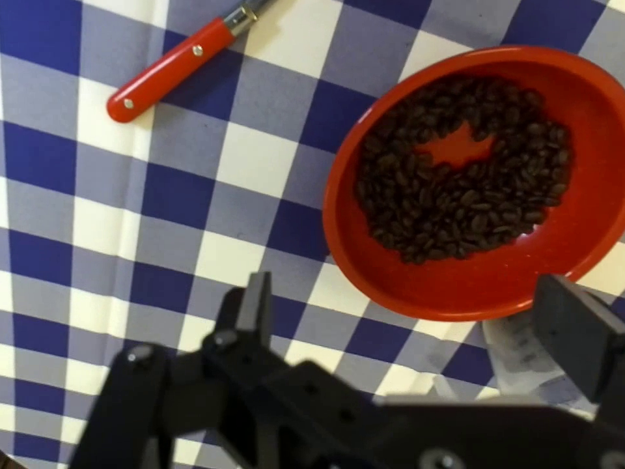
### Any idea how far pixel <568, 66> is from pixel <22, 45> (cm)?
approximately 28.8 centimetres

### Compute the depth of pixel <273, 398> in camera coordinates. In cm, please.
approximately 9.1 centimetres

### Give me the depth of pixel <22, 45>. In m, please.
approximately 0.264 metres

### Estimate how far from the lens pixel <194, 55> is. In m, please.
approximately 0.257 metres

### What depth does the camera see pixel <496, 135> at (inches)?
approximately 11.5 inches

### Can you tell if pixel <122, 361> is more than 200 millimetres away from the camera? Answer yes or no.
no

